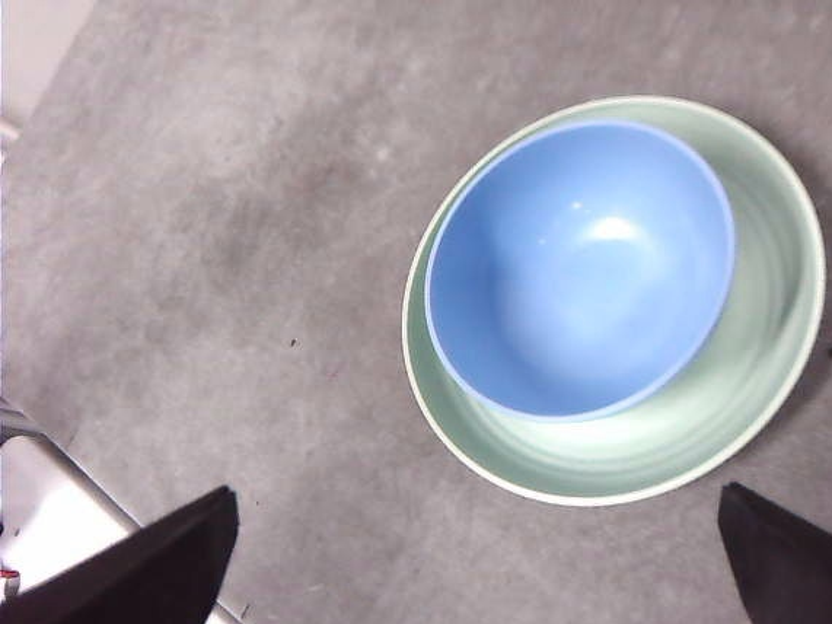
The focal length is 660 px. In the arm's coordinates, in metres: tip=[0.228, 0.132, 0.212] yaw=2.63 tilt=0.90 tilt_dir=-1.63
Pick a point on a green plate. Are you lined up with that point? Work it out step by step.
Green plate: pixel (638, 452)
Spot straight below the gripper: (697, 579)
Offset right in the picture: about -0.017 m
Offset up in the picture: about 0.053 m
Picture right, in the arm's axes = (cos(yaw), sin(yaw)) = (cos(2.63), sin(2.63)) = (-0.872, 0.490)
Picture up, in the arm's axes = (-sin(yaw), cos(yaw)) = (-0.490, -0.872)
Move = offset right * picture right + offset up * picture up = -0.017 * (-0.872, 0.490) + 0.053 * (-0.490, -0.872) = (-0.011, -0.055) m
Target = tip + move = (0.228, 0.132) + (-0.011, -0.055) = (0.217, 0.077) m
Distance to move = sqrt((-0.011)^2 + (-0.055)^2) = 0.056 m
Lined up (within 0.02 m)? 0.056 >= 0.02, so no
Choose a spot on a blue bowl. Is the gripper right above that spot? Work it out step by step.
Blue bowl: pixel (580, 261)
Spot straight below the gripper: (697, 579)
Offset right in the picture: about -0.035 m
Offset up in the picture: about 0.155 m
Picture right, in the arm's axes = (cos(yaw), sin(yaw)) = (cos(2.63), sin(2.63)) = (-0.872, 0.490)
Picture up, in the arm's axes = (-sin(yaw), cos(yaw)) = (-0.490, -0.872)
Move = offset right * picture right + offset up * picture up = -0.035 * (-0.872, 0.490) + 0.155 * (-0.490, -0.872) = (-0.045, -0.152) m
Target = tip + move = (0.228, 0.132) + (-0.045, -0.152) = (0.183, -0.020) m
Distance to move = sqrt((-0.045)^2 + (-0.152)^2) = 0.159 m
Lined up (within 0.02 m)? 0.159 >= 0.02, so no
